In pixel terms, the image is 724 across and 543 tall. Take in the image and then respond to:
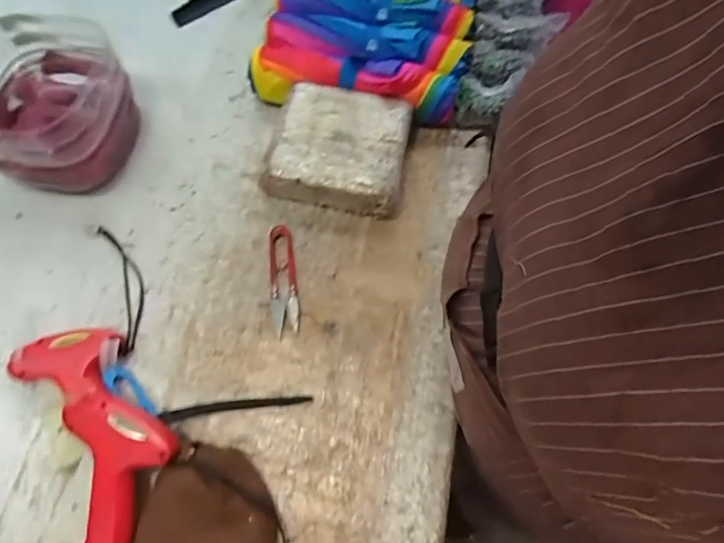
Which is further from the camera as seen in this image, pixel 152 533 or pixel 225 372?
pixel 225 372

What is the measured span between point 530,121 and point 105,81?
1.401 feet

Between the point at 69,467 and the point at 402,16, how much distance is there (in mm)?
578

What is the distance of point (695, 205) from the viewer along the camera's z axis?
18.1 centimetres

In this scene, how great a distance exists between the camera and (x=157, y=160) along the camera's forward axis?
55.4cm

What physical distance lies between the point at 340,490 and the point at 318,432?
53 millimetres

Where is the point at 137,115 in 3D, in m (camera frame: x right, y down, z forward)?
(-0.259, -0.180, 0.559)

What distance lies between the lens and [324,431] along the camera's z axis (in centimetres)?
44.2

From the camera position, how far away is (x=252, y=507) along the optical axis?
0.398m

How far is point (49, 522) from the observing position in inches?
16.45

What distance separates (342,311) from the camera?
486 millimetres

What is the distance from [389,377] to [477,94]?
0.319 meters

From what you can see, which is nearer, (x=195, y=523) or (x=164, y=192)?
(x=195, y=523)

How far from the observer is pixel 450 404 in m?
0.448

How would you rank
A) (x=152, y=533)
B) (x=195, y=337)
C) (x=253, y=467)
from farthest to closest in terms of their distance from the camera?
(x=195, y=337) > (x=253, y=467) > (x=152, y=533)

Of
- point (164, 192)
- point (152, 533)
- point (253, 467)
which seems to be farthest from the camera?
point (164, 192)

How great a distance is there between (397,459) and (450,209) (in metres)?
0.262

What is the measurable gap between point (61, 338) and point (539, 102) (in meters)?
0.454

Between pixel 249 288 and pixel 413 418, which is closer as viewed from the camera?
pixel 413 418

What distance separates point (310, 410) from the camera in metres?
0.447

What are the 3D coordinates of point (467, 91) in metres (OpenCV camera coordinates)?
(0.115, -0.196, 0.531)

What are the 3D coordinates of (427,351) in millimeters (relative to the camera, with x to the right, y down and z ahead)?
(63, 77, 467)

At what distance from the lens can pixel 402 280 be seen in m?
0.499
